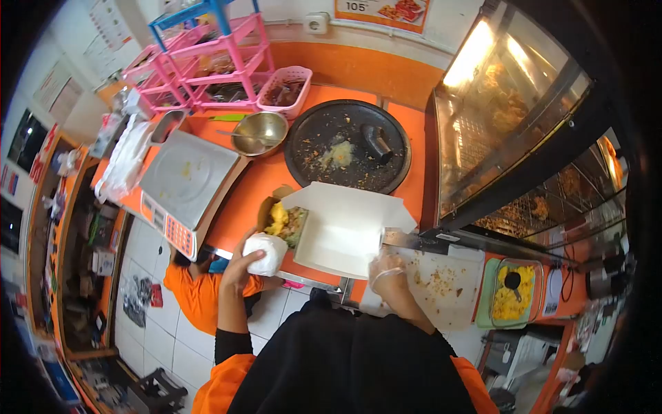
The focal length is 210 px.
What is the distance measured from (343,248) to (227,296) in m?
0.273

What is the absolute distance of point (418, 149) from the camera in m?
0.597

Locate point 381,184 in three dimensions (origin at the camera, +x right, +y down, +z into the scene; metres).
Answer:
(0.162, -0.056, 0.523)

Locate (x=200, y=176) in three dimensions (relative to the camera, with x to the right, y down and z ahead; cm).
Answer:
(-31.2, -7.8, 50.1)

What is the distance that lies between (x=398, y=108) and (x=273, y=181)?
0.514 m

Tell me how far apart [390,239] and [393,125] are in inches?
13.22

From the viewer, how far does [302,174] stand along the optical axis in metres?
0.552

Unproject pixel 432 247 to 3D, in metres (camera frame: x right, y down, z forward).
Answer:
(0.304, 0.108, 0.493)

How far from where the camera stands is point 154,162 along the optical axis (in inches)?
20.75

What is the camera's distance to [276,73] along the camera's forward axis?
678 mm

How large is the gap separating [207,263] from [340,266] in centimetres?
68.5

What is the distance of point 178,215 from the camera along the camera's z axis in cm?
47.8

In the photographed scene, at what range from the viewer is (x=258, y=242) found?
0.387 metres

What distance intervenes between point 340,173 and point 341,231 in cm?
17.0

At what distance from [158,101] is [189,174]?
681mm

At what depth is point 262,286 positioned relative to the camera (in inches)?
35.96

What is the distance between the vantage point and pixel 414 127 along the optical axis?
0.627m

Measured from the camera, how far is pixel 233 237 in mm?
609
